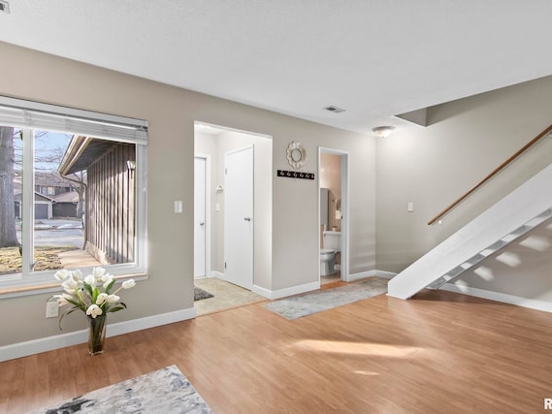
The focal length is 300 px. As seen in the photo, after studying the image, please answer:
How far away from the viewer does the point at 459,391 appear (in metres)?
2.03

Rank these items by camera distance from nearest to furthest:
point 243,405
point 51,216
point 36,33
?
point 243,405, point 36,33, point 51,216

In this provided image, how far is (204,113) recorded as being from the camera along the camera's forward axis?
11.5 feet

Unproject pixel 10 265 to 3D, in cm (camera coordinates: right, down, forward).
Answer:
(-227, 50, 261)

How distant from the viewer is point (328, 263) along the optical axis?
540 centimetres

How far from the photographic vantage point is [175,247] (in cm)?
331

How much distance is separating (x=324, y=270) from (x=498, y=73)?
370 centimetres

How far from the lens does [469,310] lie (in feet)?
11.8

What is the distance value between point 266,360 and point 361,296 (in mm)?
2162

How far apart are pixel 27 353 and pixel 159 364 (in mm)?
1144

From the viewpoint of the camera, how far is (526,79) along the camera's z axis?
299cm

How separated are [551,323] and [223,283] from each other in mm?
4168

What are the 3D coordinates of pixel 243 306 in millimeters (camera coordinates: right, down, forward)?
(-402, 1256, 3799)

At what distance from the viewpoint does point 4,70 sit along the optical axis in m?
2.47

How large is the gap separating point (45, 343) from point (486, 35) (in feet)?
14.3

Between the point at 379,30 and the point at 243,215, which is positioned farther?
the point at 243,215

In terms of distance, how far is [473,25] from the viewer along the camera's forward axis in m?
2.14

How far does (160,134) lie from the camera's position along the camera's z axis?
3.21 m

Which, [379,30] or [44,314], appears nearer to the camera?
[379,30]

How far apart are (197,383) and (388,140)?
4.72 meters

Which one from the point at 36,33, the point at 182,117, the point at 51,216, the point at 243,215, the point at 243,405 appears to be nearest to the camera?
the point at 243,405

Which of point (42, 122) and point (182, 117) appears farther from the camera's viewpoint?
point (182, 117)

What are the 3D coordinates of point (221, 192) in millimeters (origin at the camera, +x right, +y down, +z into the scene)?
(-941, -253, 5249)
